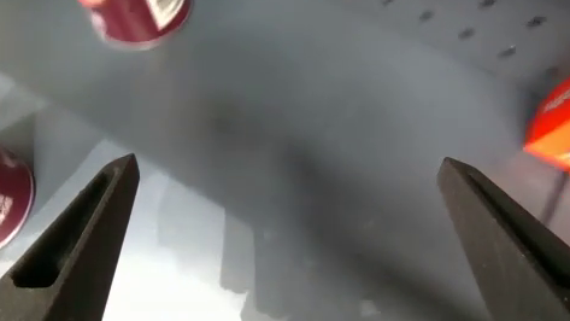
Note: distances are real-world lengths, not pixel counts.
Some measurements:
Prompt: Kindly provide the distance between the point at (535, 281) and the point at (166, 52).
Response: Approx. 25 centimeters.

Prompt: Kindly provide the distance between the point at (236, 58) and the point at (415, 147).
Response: Approx. 13 centimeters.

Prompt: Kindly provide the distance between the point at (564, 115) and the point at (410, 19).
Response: Approx. 10 centimeters.

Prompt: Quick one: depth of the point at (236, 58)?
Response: Approx. 26 centimeters.

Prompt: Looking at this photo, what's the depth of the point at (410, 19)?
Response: Approx. 26 centimeters.

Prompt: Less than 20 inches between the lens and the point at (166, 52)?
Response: Yep.

